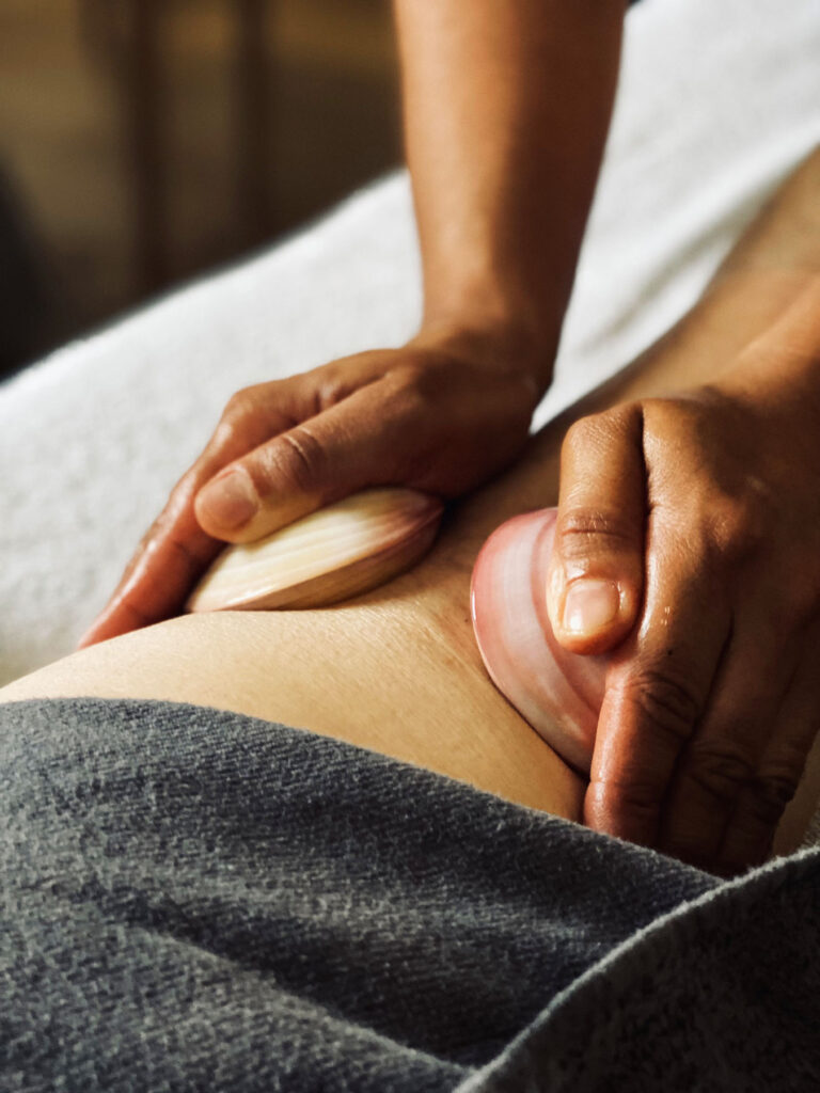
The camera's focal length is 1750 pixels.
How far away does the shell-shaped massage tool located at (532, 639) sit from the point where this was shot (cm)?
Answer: 42.4 cm
